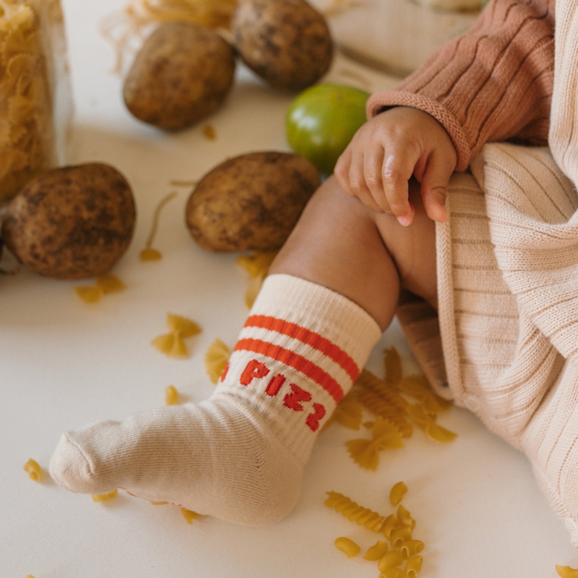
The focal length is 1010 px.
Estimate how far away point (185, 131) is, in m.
0.62
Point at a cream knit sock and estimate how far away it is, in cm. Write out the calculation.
Location: (240, 415)
Opposite edges: (69, 489), (374, 321)
Apparent span = √((374 − 69)² + (489 − 321)²) = 348 px
Physical span ≈ 14.3 cm
Distance from the camera = focal length × physical span / apparent span = 1010 × 14.3 / 348 = 41.5 cm
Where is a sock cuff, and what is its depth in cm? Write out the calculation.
Location: (297, 358)
Opposite edges: (271, 427), (323, 287)
Apparent span = √((323 − 271)² + (427 − 287)²) = 149 px
Physical span ≈ 6.4 cm
Distance from the camera = focal length × physical span / apparent span = 1010 × 6.4 / 149 = 43.4 cm
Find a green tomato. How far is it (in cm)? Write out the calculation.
Location: (324, 122)
Opposite edges: (302, 155), (349, 86)
Apparent span = √((349 − 302)² + (155 − 86)²) = 83 px
Physical span ≈ 4.6 cm
Distance from the camera = focal length × physical span / apparent span = 1010 × 4.6 / 83 = 56.0 cm
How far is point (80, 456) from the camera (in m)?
0.39
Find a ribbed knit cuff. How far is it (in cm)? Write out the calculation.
Location: (431, 110)
Opposite edges: (376, 92), (471, 148)
Apparent span = √((471 − 376)² + (148 − 92)²) = 110 px
Physical span ≈ 4.7 cm
Distance from the camera = focal length × physical span / apparent span = 1010 × 4.7 / 110 = 43.2 cm
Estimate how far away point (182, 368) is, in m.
0.48
